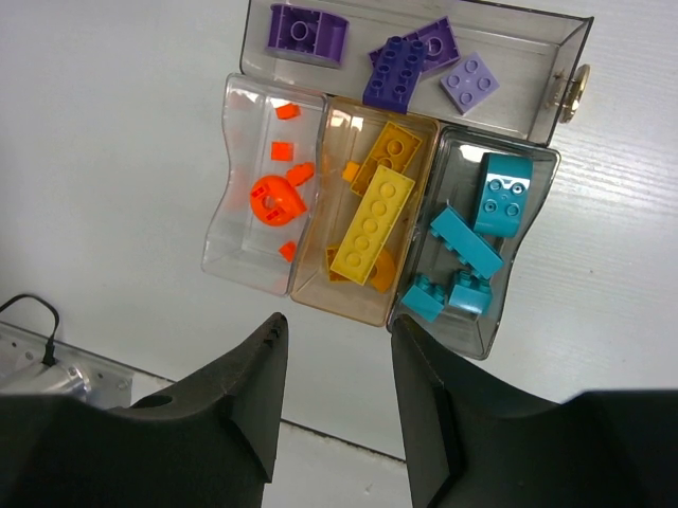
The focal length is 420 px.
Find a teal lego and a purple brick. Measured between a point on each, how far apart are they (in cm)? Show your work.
Teal lego: at (506, 174), depth ≈ 30.2 cm
Purple brick: at (469, 84), depth ≈ 30.9 cm
Gap in the image plane ≈ 7.3 cm
Depth gap = 30.9 - 30.2 = 0.7 cm
Straight-line distance = sqrt(gap in the image plane^2 + depth gap^2) = sqrt(7.3^2 + 0.7^2) = 7.3 cm
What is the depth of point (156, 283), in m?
0.437
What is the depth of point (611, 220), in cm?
33.0
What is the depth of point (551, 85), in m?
0.306
